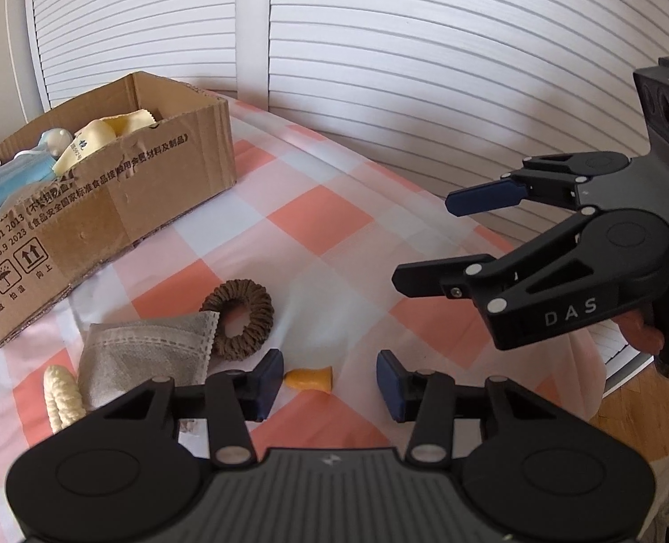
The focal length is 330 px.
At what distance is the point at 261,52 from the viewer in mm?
360

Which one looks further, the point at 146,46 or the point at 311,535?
the point at 146,46

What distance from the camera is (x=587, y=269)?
0.091 metres

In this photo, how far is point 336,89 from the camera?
37.4 cm

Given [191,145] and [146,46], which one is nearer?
[191,145]

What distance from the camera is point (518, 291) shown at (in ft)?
0.335

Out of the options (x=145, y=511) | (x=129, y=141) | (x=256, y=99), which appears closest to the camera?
(x=145, y=511)

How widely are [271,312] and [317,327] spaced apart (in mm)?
27

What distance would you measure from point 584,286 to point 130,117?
1.288ft

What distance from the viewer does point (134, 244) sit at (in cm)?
20.9

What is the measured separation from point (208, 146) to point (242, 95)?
26.4 centimetres

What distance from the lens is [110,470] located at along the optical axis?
4.5 centimetres

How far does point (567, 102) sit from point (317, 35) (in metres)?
0.304

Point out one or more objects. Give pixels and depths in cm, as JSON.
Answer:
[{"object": "brown scrunchie", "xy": [241, 320], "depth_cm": 18.0}, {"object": "grey fabric sachet", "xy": [152, 354], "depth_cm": 13.5}, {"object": "small orange foam earplug", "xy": [310, 378], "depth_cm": 15.5}]

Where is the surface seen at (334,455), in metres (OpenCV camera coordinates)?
(0.000, 0.037, 0.059)

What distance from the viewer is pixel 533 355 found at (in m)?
0.173

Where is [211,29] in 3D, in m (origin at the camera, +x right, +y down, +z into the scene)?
(-0.184, -0.370, 0.381)

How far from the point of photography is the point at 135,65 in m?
0.456
